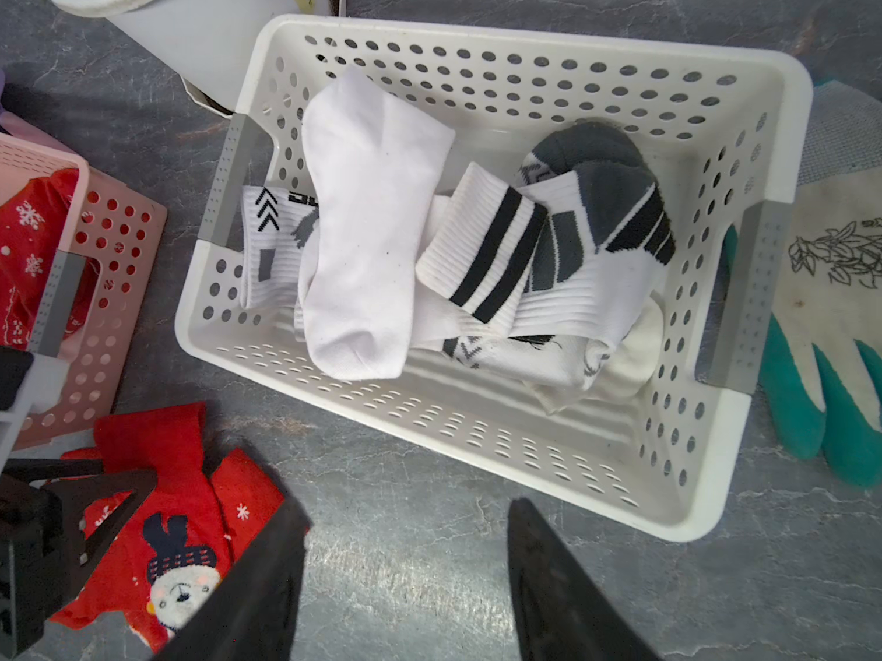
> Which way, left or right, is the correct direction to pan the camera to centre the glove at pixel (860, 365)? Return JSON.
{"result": "right"}
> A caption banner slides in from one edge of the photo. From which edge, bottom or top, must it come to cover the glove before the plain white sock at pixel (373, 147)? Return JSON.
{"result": "bottom"}
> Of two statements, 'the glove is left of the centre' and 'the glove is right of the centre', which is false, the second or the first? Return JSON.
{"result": "the first"}
